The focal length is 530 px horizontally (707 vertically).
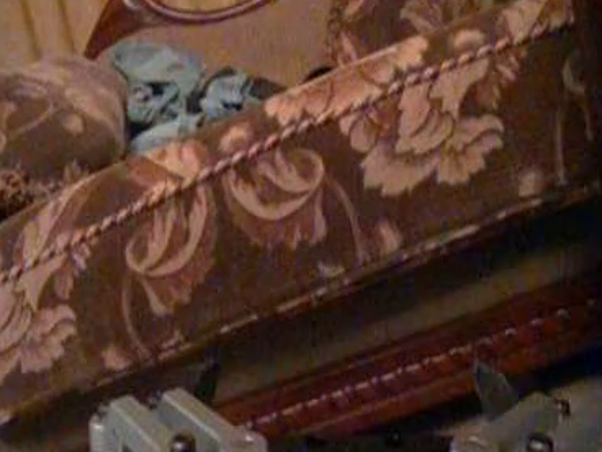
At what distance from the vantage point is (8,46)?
7.889 ft

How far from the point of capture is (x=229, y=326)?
0.728m

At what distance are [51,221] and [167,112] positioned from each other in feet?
2.078

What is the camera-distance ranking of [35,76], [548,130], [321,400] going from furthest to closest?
[35,76], [321,400], [548,130]

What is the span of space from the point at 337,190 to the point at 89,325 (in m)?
0.369

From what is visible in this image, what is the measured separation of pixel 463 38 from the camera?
0.698 m

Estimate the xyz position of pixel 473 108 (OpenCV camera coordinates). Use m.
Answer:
(0.223, -0.114, 0.676)

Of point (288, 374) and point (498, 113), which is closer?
point (498, 113)

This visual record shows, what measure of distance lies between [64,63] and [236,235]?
749 millimetres

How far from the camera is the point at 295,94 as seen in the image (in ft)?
2.411

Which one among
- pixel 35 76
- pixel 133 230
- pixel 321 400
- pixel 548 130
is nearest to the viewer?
pixel 548 130

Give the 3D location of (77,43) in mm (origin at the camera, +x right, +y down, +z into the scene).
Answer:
(-1008, -619, 2395)

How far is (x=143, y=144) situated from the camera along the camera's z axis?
1.242 meters

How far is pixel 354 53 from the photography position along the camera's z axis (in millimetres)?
1286

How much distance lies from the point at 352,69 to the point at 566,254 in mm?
382

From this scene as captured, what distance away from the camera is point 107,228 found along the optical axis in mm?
736

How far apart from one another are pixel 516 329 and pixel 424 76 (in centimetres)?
32.5

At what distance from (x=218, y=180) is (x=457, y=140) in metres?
0.317

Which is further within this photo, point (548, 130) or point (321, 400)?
point (321, 400)

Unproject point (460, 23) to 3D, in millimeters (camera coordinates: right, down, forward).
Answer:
(216, -206, 706)

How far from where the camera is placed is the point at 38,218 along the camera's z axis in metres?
0.777

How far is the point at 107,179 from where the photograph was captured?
774 millimetres

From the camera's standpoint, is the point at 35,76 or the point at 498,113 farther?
the point at 35,76
